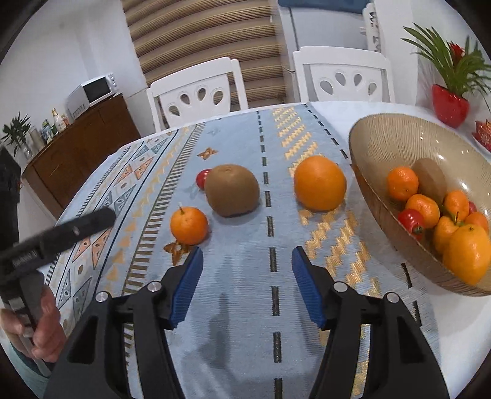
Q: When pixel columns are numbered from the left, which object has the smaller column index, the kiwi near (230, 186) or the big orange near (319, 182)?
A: the kiwi
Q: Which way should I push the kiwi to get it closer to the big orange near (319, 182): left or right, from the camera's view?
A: right
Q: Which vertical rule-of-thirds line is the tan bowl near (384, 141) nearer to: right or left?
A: right
